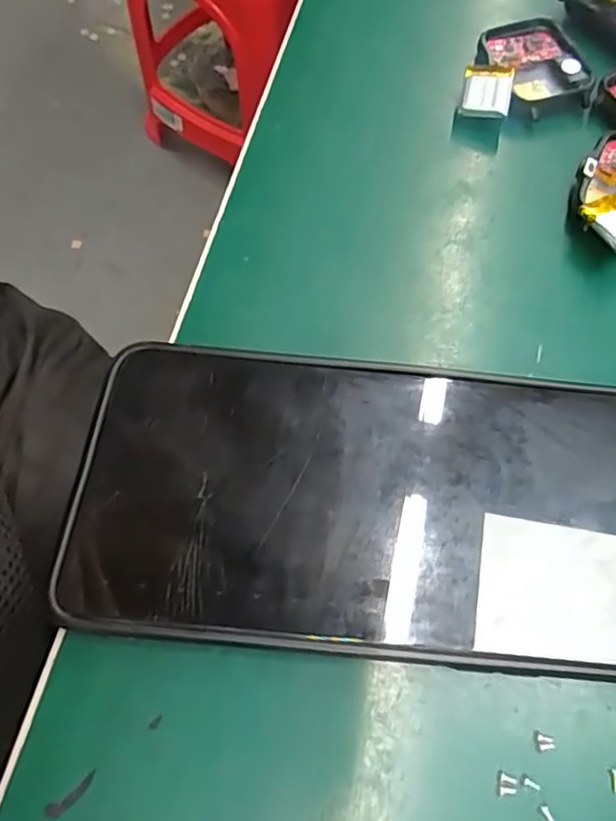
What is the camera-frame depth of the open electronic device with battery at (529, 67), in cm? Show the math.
Opposite edges: (464, 79), (594, 79)
Real size across the view ≈ 5.2 cm
Apparent size = 594 − 464 = 130 px
Focal length ≈ 620 px
Depth = focal length × real size / apparent size = 620 × 5.2 / 130 = 24.8 cm
